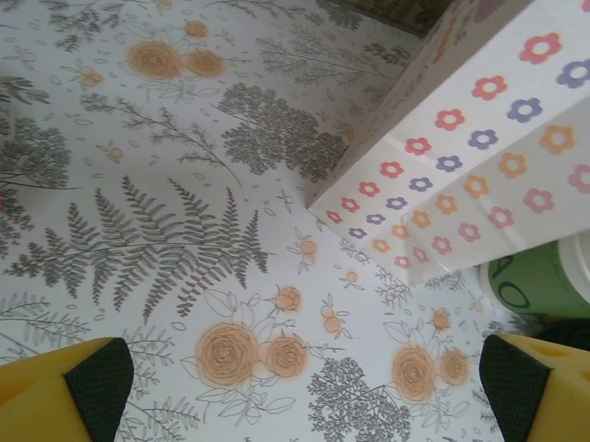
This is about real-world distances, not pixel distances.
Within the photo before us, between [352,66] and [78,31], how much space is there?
253 millimetres

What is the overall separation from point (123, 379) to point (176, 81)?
0.862 feet

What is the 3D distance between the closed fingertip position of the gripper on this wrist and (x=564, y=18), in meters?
0.15

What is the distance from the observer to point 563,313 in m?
0.27

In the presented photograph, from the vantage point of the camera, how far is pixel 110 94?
0.883 ft

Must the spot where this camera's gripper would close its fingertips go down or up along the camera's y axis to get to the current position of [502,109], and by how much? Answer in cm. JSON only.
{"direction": "up", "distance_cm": 8.8}

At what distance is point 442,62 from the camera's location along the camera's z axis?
180 mm

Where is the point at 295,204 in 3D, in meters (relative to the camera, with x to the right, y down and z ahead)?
(-0.002, -0.014, 0.295)

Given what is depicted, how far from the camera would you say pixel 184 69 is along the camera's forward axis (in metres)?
0.30

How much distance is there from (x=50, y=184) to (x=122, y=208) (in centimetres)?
4.6

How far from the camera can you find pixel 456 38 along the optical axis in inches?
7.17

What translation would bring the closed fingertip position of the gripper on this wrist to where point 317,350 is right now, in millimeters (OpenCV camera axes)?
(12, 58, 164)

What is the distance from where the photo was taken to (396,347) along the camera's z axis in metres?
0.28

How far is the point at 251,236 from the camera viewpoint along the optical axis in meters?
0.27

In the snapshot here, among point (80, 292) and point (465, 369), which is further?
point (465, 369)

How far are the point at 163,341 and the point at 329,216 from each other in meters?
0.15

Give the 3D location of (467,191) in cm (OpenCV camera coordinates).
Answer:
(10.2, -1.8, 21.5)

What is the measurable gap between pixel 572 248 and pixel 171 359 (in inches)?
11.02

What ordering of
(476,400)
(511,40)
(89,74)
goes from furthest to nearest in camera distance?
(476,400) > (89,74) > (511,40)

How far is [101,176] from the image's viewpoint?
0.24 m

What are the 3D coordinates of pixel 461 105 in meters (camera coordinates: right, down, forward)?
(0.079, -0.057, 0.174)

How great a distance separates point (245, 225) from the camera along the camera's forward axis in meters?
0.27

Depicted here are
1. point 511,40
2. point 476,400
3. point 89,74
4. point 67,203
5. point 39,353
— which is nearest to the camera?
point 511,40

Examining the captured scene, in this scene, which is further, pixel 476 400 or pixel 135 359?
pixel 476 400

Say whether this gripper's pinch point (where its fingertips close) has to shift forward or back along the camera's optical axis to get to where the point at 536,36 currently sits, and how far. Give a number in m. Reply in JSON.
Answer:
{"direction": "forward", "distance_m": 0.045}

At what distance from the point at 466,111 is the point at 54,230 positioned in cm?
24.8

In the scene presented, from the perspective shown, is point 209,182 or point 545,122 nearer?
point 545,122
